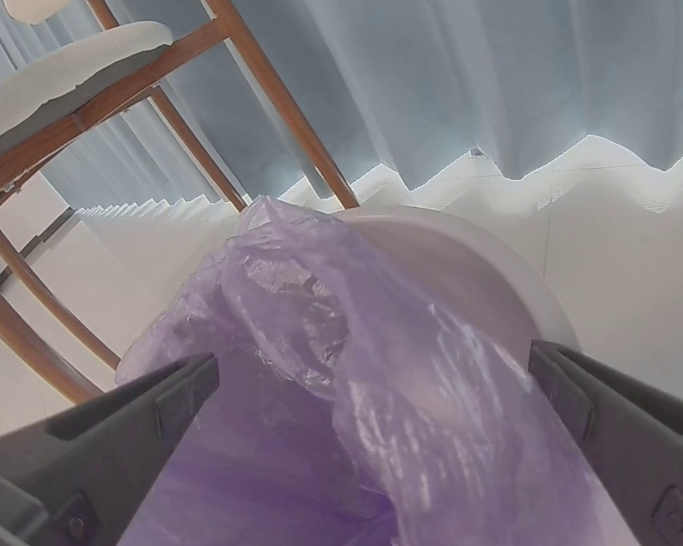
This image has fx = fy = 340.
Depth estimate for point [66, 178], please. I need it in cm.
Point [66, 178] lies at roughly 211.9 cm from the camera.
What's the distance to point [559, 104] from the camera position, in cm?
From the viewpoint of this photo, point [559, 104] is 36.0 cm away.
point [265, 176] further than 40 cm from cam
Yes.
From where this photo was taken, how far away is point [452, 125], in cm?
The distance from the camera to point [452, 125] is 50.2 cm.
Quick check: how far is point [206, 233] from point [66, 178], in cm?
Point [66, 178] lies at a distance from point [206, 233] of about 215.1 cm.
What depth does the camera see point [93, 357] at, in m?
Relative to the camera, point [93, 357] sits at a depth of 0.759 m.
